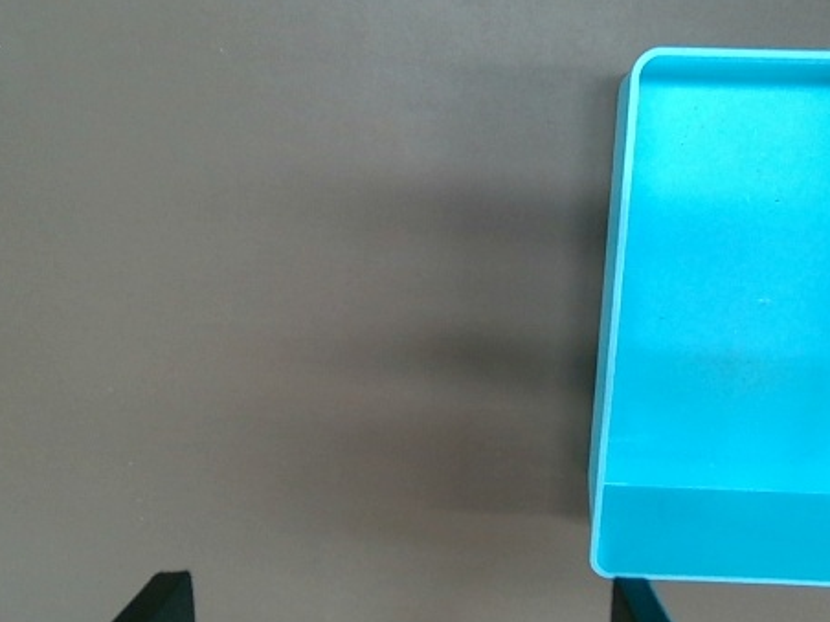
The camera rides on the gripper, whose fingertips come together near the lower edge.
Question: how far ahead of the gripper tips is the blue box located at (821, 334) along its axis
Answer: 33.7 cm.

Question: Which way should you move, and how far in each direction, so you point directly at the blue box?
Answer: Right 27.2 cm, up 2.2 cm.

